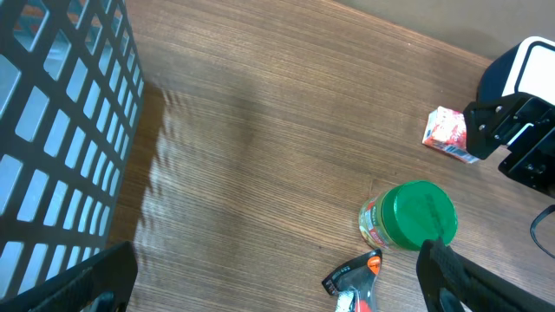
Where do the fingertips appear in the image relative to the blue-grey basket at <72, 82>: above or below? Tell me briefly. In the image, the fingertips are below the blue-grey basket at <72, 82>.
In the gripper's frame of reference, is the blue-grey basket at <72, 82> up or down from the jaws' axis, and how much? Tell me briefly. Move the gripper 0.038 m up.
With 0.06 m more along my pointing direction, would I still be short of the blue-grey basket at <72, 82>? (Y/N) Y
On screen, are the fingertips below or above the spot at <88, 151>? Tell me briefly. The fingertips appear below the spot at <88, 151> in the image.
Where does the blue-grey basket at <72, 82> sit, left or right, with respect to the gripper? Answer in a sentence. From the hand's current position, the blue-grey basket at <72, 82> is to the left.
